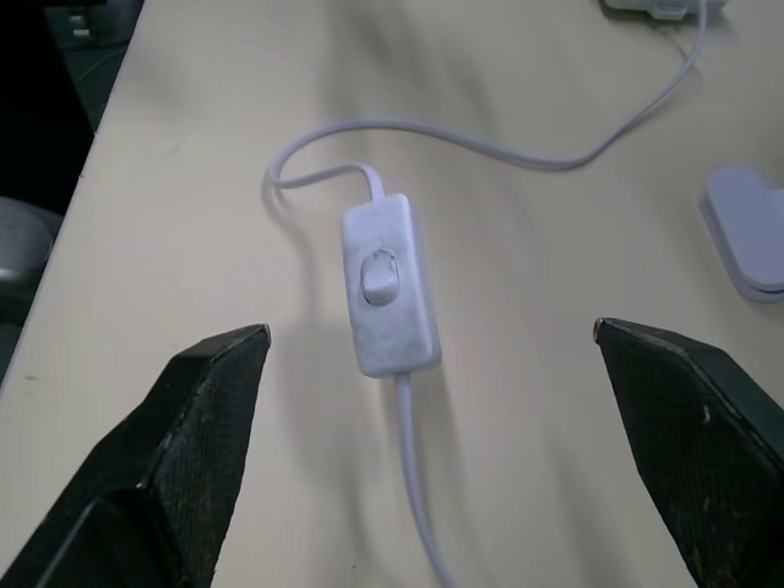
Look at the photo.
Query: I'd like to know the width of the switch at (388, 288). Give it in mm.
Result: Approx. 12 millimeters.
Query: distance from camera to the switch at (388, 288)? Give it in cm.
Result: Approx. 14.7 centimeters.
